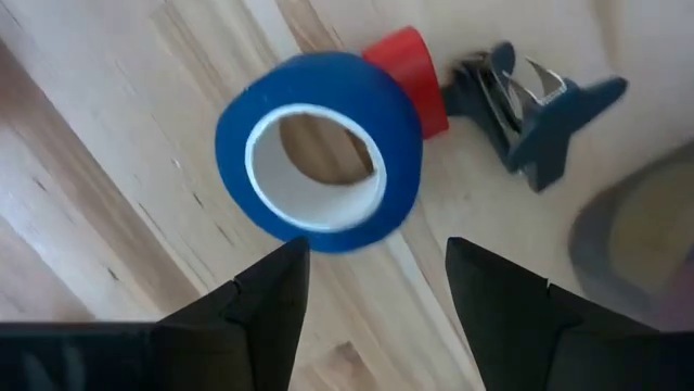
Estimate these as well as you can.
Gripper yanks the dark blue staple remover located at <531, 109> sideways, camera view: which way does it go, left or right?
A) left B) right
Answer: A
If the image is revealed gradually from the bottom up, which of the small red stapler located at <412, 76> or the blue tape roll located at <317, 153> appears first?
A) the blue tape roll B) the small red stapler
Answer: A
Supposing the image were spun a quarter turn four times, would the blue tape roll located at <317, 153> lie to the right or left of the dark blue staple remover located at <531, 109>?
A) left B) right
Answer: A
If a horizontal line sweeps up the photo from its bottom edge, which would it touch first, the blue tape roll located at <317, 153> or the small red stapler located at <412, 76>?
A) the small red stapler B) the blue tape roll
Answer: B
